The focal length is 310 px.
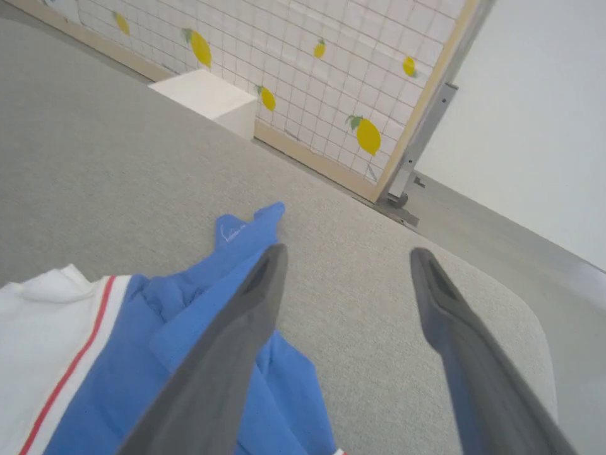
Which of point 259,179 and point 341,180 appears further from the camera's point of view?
point 341,180

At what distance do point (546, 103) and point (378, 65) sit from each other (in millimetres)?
460

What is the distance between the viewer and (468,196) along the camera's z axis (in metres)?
0.999

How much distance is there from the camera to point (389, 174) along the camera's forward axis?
899 mm

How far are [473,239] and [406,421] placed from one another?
918 mm

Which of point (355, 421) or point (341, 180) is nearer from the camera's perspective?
point (355, 421)

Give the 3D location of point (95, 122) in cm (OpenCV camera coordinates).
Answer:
(-26.0, -13.1, 41.0)

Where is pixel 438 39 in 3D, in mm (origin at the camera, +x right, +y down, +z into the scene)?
(295, -412, 641)

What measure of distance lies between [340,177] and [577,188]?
702mm

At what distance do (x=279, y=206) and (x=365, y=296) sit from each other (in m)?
0.135

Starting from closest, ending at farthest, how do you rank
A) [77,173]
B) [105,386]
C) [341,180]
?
[105,386] < [77,173] < [341,180]

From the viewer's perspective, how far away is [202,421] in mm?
64

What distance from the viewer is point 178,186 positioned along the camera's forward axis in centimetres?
36.7

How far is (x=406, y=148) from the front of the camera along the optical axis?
0.831 m

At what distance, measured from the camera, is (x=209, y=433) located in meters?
0.064

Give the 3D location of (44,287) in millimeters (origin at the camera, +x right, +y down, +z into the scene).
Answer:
(-206, 48, 264)

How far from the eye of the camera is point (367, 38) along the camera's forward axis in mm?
718

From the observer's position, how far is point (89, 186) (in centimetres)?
34.0

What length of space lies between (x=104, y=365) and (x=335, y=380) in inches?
6.94

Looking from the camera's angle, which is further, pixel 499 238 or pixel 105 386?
pixel 499 238

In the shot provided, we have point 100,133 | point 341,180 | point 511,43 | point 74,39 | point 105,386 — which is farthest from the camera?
point 74,39

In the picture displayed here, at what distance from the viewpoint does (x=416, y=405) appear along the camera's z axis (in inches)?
10.27

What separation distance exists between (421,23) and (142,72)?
101.3 cm
